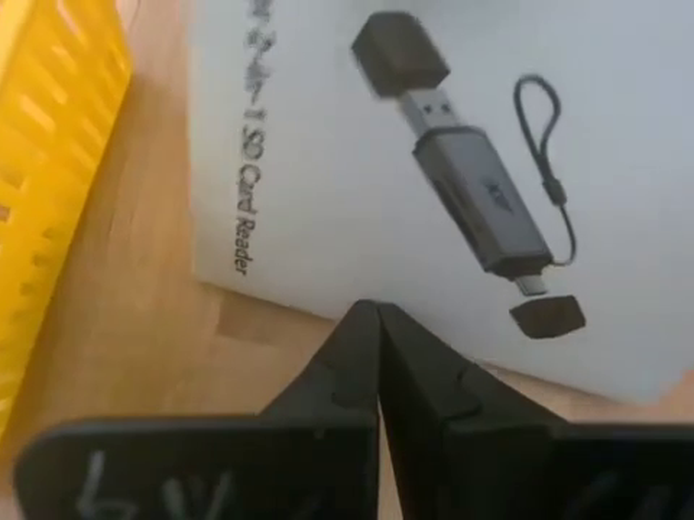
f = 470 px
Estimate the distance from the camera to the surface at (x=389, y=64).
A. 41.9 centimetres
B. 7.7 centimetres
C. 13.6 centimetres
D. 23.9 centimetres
B

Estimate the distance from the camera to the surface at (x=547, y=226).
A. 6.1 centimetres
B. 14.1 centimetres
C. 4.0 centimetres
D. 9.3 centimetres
D

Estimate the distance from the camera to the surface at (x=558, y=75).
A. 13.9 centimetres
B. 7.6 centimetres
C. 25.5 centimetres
B

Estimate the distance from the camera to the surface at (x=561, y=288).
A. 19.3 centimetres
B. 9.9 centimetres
B

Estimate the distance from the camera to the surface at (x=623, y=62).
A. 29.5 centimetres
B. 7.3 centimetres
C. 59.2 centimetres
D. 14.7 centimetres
B

